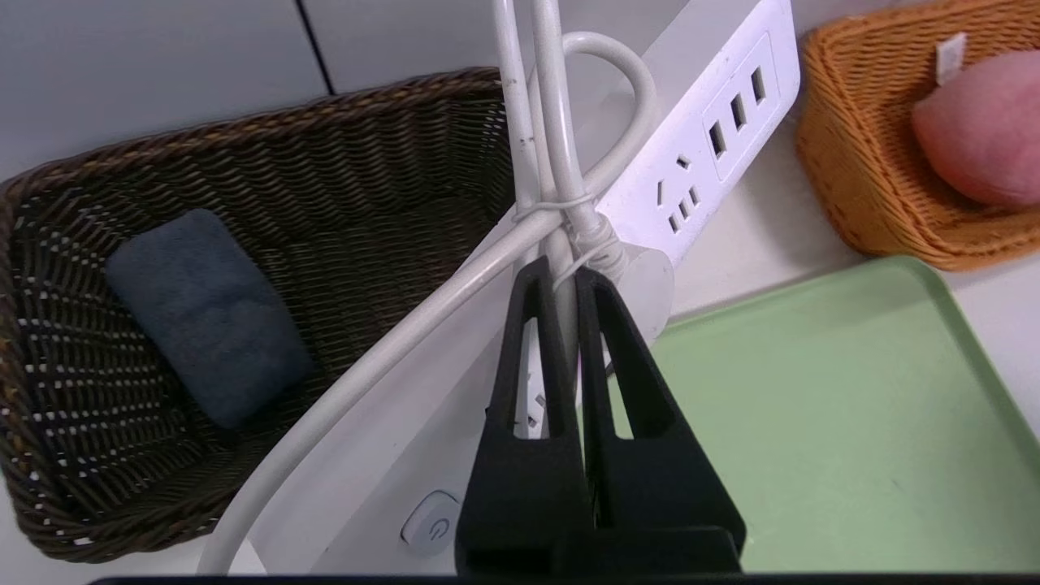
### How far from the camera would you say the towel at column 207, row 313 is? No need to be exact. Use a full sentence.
From the lens, the towel at column 207, row 313 is about 29 cm away.

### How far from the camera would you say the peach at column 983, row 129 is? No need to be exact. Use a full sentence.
From the lens, the peach at column 983, row 129 is about 40 cm away.

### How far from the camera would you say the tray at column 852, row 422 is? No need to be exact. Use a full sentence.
From the lens, the tray at column 852, row 422 is about 38 cm away.

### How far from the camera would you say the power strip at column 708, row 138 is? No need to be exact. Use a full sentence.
From the lens, the power strip at column 708, row 138 is about 21 cm away.

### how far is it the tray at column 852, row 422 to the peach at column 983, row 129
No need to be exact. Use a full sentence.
A straight line from the tray at column 852, row 422 to the peach at column 983, row 129 would be 25 cm long.

